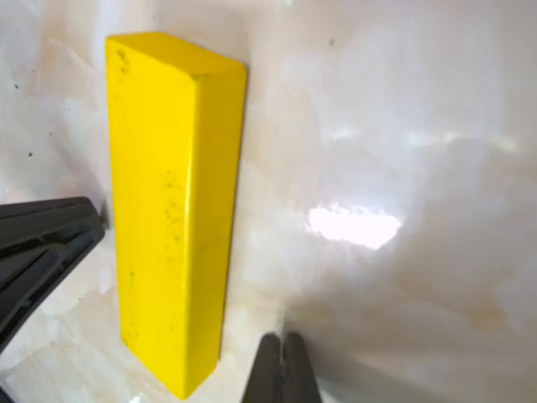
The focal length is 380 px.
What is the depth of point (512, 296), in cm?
6.2
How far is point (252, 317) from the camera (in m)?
0.103
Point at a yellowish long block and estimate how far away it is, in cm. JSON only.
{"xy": [177, 89], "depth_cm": 7.2}
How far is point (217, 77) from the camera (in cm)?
7.2
